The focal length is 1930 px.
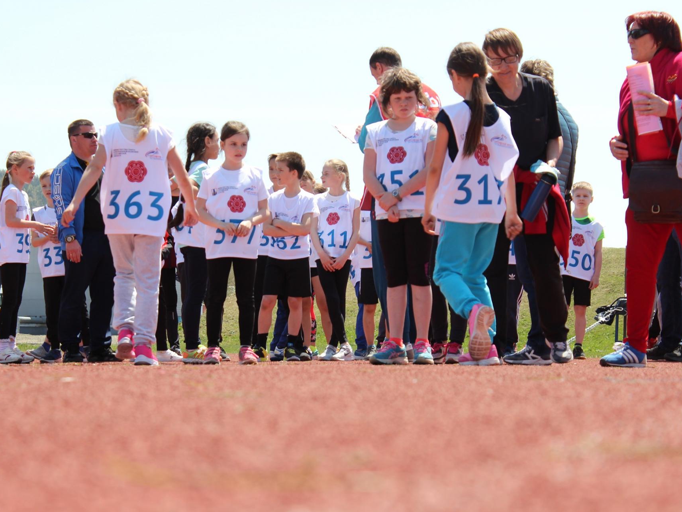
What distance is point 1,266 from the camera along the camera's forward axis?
1913 cm

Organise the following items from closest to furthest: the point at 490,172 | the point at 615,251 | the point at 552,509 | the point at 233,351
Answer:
1. the point at 552,509
2. the point at 490,172
3. the point at 233,351
4. the point at 615,251

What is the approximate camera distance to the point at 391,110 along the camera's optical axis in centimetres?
1365

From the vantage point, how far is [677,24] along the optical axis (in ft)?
40.5

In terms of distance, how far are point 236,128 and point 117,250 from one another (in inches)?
91.7

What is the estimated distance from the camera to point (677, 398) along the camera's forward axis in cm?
758

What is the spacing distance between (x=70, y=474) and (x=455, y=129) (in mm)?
8251

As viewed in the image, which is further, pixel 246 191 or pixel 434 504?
pixel 246 191

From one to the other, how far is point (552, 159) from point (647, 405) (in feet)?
22.0

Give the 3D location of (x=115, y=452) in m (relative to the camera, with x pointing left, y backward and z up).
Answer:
(0.59, -5.06, -0.52)

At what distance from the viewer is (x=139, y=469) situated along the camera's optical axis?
4624mm

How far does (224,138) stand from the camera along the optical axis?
51.3 ft

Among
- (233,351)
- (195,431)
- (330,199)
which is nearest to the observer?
(195,431)

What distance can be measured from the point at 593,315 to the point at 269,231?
2895 centimetres

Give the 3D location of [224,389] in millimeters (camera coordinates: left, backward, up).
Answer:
(488, -8073, -558)

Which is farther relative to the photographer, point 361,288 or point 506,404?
point 361,288

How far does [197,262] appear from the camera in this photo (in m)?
16.2

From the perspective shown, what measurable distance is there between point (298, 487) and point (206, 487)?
203 mm

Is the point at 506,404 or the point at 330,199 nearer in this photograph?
the point at 506,404

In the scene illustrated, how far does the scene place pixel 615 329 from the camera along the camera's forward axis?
30682 millimetres

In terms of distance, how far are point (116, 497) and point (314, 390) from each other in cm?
384

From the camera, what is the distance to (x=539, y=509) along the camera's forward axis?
12.6 ft

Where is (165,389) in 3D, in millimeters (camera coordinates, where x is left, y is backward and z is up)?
(739, -8095, -562)
